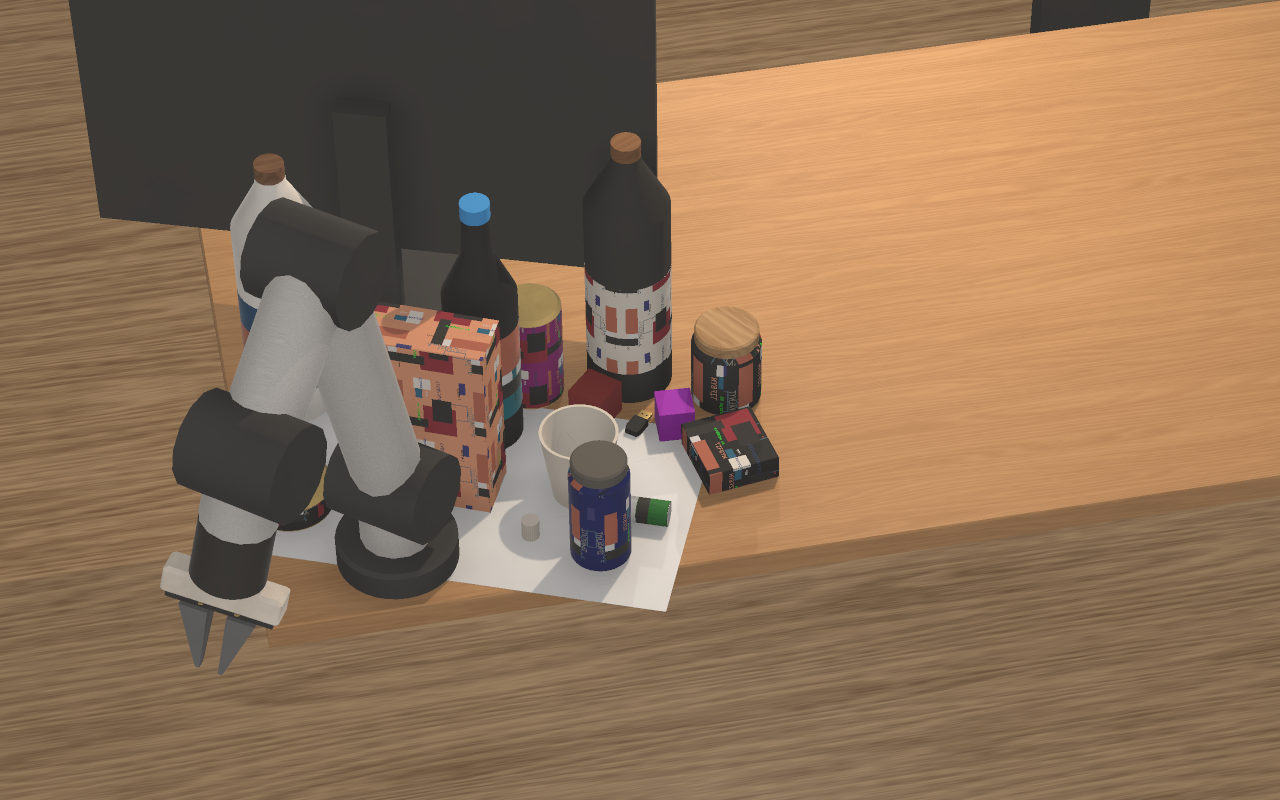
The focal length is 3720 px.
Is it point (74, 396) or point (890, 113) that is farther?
point (74, 396)

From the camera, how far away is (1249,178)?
4.072m

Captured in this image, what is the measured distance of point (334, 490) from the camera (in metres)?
3.574

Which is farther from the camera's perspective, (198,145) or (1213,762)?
(1213,762)

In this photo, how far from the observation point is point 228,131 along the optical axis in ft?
12.484

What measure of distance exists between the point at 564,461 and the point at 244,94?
50.6 cm

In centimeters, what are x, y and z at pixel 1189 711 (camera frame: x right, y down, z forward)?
(68.4, 38.8, 463.2)

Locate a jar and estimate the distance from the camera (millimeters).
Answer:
[599, 506], 3580 millimeters

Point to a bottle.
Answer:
[628, 273]

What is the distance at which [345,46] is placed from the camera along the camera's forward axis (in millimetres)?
3702

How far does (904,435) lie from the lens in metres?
3.785

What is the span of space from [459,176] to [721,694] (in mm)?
1090

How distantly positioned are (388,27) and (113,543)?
1383 mm

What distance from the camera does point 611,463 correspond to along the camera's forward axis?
11.725 ft

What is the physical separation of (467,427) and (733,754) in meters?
1.077

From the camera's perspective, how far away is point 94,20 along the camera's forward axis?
3.733 meters

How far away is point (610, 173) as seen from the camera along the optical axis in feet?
11.992

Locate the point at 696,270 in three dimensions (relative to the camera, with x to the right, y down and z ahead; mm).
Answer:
(60, -138, 3972)
